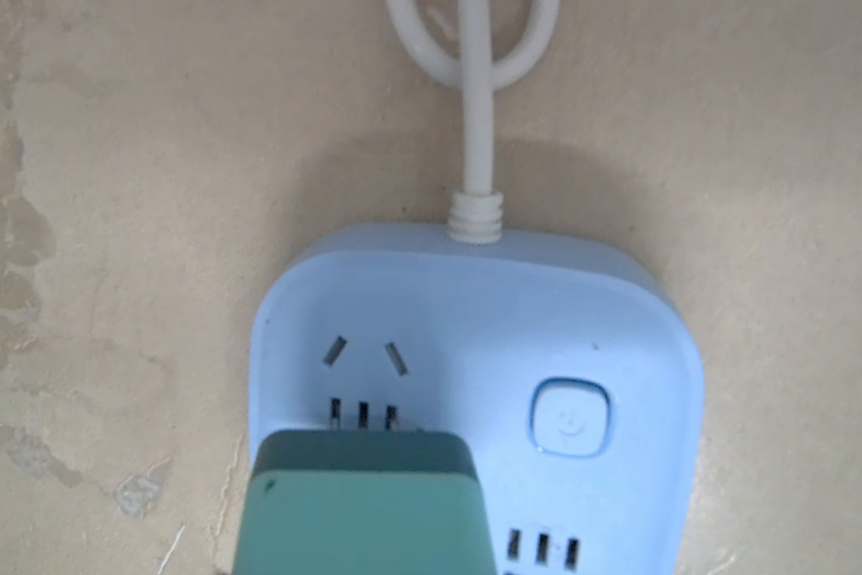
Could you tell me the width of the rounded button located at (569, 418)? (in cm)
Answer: 1.6 centimetres.
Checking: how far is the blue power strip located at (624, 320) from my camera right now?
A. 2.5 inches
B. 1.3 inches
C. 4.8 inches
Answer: C
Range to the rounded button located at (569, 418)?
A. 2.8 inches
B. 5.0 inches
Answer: B
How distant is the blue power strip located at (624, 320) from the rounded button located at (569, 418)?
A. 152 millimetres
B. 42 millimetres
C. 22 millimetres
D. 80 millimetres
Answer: C
